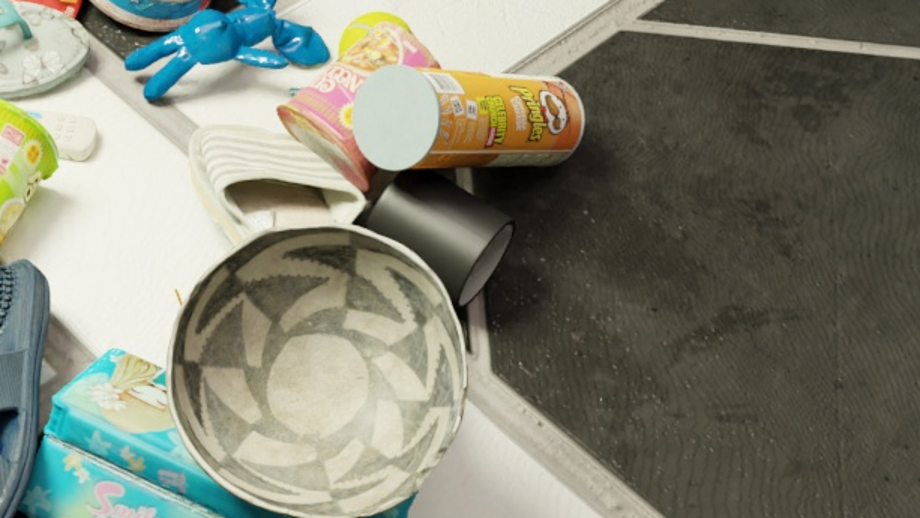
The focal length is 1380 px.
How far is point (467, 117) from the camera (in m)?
1.014
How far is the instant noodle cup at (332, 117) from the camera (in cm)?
107.8
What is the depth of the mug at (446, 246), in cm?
104.6
